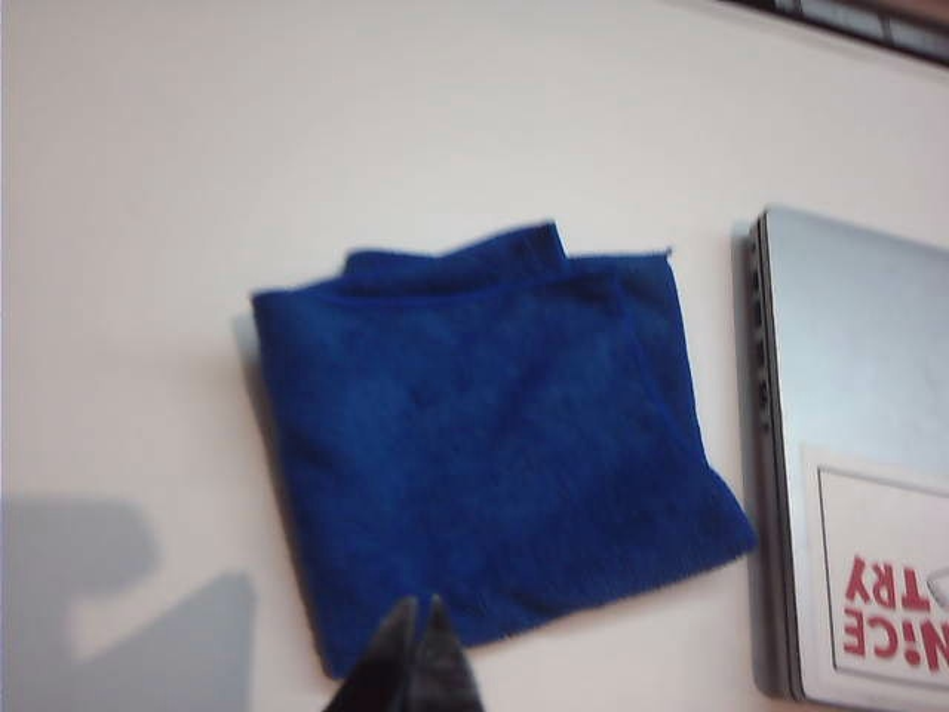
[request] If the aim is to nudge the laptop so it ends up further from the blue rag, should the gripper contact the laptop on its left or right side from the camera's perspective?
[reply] Left.
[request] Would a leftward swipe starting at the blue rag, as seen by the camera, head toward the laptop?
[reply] No.
